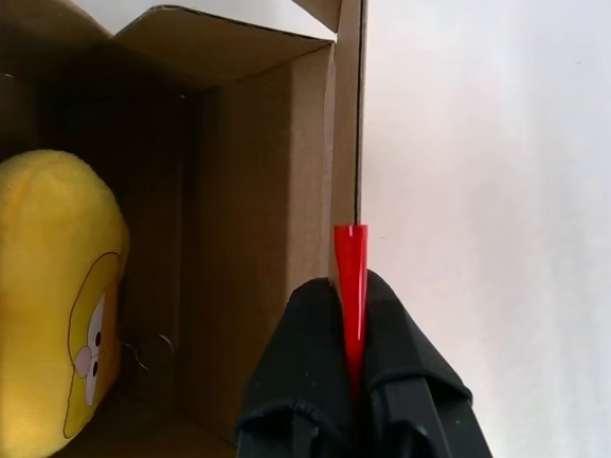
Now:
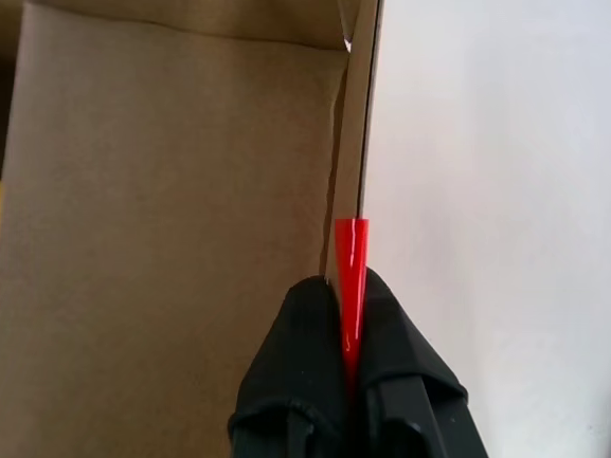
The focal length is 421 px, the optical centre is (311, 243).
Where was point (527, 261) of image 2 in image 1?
[592, 260]
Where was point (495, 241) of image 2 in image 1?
[555, 238]
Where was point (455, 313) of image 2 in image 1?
[508, 312]
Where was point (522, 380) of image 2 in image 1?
[580, 385]
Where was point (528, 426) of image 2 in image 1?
[585, 433]
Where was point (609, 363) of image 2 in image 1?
out of view
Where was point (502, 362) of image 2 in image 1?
[558, 365]
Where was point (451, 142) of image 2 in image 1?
[510, 132]
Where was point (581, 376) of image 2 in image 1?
out of view
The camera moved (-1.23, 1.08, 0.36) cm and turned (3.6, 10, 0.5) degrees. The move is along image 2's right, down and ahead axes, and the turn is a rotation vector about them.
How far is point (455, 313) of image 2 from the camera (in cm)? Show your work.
Match in image 1: (508, 312)
Lens distortion: small
Corrected for the turn = (508, 312) rotated by (-3.6, -10, -0.5) degrees = (427, 333)
Parallax in x = 427 - 455 = -28 px
Pixels from centre = 427 - 311 = 116 px
Depth = (focal length * move right - pixels from centre * move ahead) / parallax = (421 * (-1.23) - 116 * 0.36) / (-28) = (-517.83 - 41.76) / (-28) = -559.59 / (-28) = 20.0 cm
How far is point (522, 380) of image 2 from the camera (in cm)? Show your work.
Match in image 1: (580, 385)
Lens distortion: small
Corrected for the turn = (580, 385) rotated by (-3.6, -10, -0.5) degrees = (492, 399)
Parallax in x = 492 - 522 = -30 px
Pixels from centre = 492 - 311 = 181 px
Depth = (focal length * move right - pixels from centre * move ahead) / parallax = (421 * (-1.23) - 181 * 0.36) / (-30) = (-517.83 - 65.16) / (-30) = -582.99 / (-30) = 19.4 cm
